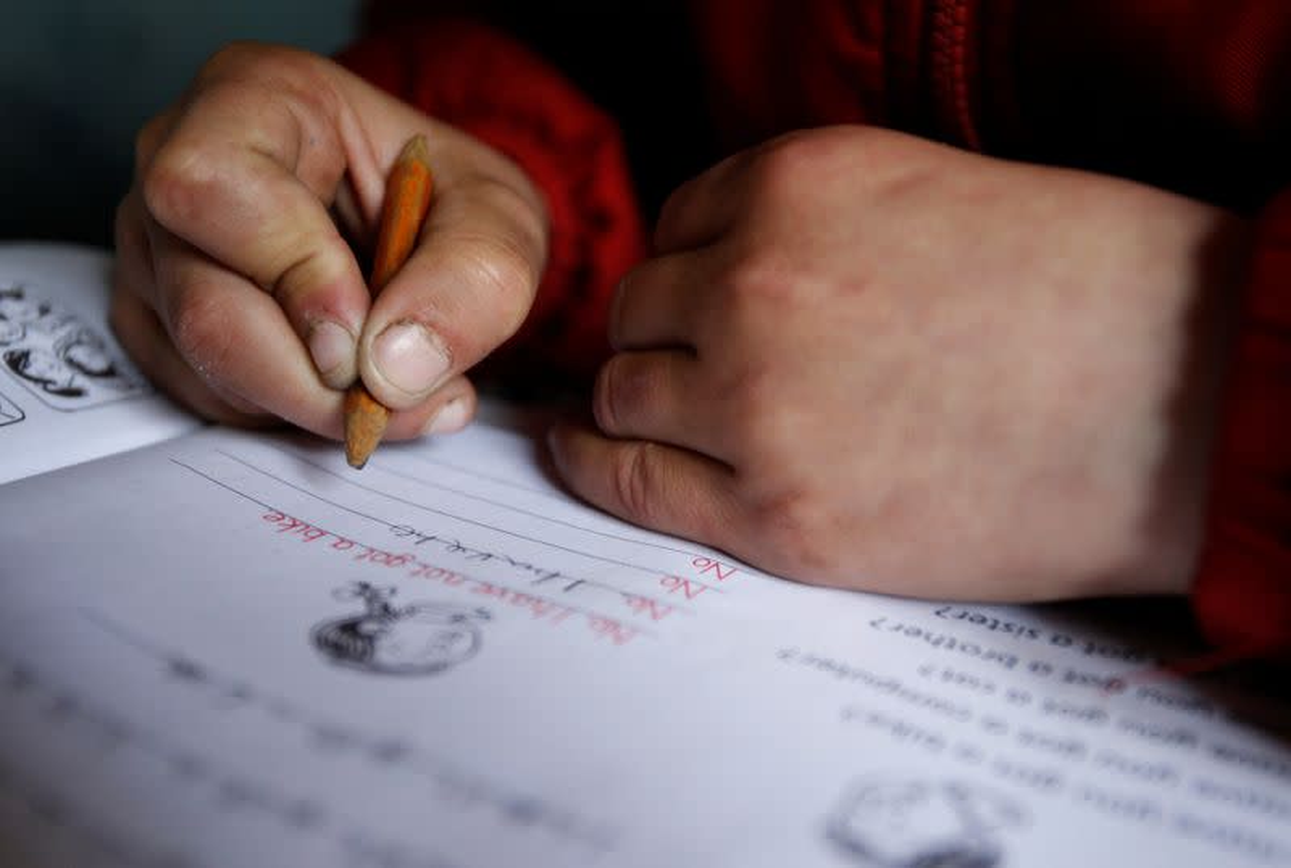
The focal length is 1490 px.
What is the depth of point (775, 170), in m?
0.202
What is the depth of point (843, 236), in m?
0.195
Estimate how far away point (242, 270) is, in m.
0.220
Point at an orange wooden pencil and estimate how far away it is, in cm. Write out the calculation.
Pixel: (384, 268)
Opposite edges: (352, 465), (417, 136)
Apparent span = sqrt((417 - 352)^2 + (465 - 136)^2) = 335 px
Real span ≈ 5.0 cm
Distance from the camera = focal length * real span / apparent span = 1490 * 5.0 / 335 = 22.2 cm
